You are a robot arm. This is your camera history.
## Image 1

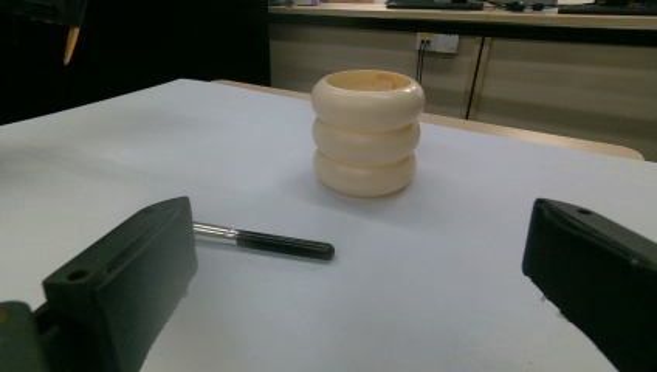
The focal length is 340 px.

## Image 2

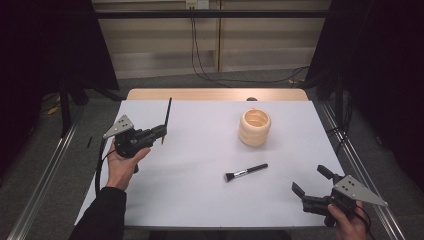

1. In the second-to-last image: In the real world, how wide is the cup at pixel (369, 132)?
about 9.5cm
